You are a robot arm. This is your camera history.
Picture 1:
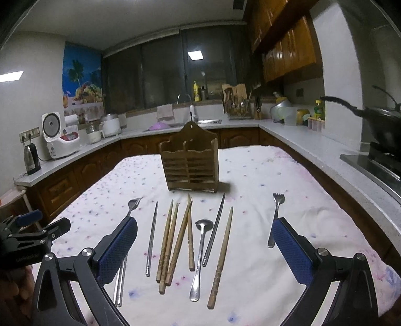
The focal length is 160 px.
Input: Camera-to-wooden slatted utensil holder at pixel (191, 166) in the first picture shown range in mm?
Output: 423 mm.
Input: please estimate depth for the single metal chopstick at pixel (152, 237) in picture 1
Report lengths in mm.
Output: 280 mm.
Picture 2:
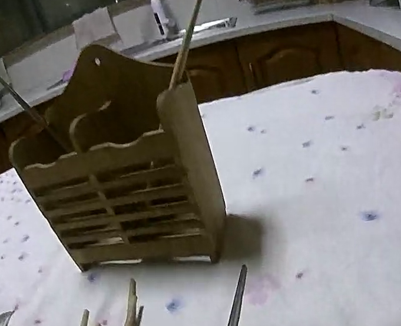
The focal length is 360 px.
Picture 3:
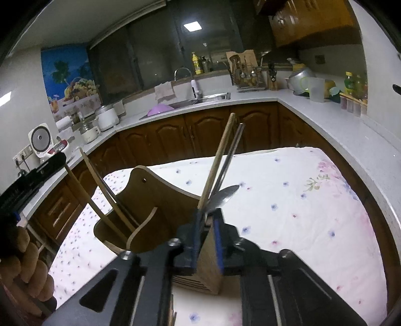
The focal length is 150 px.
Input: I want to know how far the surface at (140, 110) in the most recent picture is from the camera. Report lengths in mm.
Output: 1708 mm.
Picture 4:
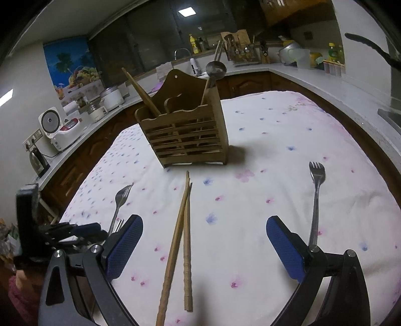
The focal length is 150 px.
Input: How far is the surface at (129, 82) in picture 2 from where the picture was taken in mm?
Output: 295 mm.
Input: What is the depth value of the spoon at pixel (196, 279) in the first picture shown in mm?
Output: 188 mm.
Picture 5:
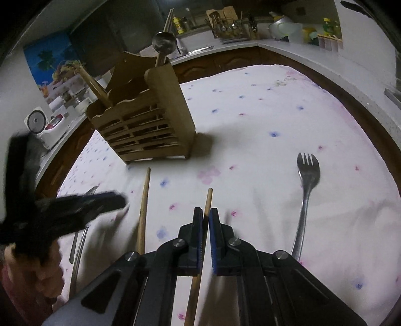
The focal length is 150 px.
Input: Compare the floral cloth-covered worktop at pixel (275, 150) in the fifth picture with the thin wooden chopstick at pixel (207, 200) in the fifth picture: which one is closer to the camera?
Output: The thin wooden chopstick.
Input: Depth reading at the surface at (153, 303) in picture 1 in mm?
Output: 148 mm.
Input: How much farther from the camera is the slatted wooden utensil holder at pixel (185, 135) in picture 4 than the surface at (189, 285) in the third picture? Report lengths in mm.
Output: 104 mm.
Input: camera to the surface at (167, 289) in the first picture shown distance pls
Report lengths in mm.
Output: 172 mm.
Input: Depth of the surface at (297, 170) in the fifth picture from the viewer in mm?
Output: 159 mm.
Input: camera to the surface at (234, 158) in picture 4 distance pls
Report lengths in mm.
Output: 292 mm.
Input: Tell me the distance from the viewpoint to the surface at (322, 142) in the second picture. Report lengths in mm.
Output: 408 mm.
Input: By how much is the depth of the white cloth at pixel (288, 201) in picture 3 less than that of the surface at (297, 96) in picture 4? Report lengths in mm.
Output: 145 mm.
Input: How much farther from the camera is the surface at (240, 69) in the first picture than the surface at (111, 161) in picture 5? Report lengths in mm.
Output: 1526 mm.
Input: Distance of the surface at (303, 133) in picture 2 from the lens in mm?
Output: 441 mm.
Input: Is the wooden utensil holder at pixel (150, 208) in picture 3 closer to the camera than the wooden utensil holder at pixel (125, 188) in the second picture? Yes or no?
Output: Yes.
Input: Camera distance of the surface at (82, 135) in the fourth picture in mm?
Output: 1047 mm.
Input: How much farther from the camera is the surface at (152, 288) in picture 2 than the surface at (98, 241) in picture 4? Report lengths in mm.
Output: 92 mm.
